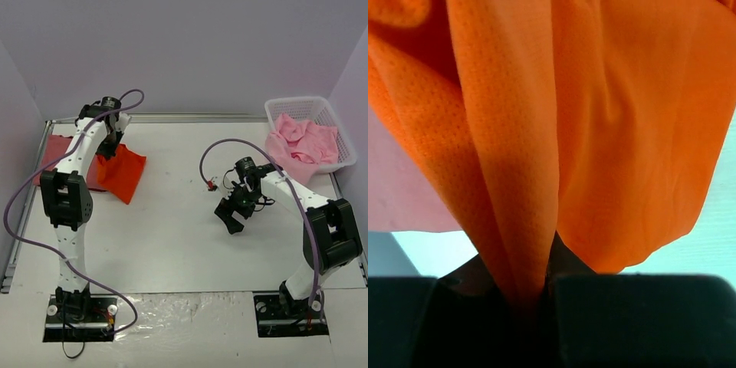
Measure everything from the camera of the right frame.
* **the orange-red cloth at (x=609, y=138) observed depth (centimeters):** 17.1
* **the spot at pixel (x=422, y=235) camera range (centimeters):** 37.1
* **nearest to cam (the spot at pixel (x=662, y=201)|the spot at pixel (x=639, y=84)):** spot at pixel (x=639, y=84)
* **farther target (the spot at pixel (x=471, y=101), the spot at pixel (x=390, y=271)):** spot at pixel (x=390, y=271)
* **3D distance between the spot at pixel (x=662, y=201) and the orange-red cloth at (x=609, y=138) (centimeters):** 6.4
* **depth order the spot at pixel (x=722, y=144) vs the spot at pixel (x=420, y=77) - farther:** spot at pixel (x=722, y=144)
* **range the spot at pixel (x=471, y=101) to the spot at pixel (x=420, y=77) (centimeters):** 1.3
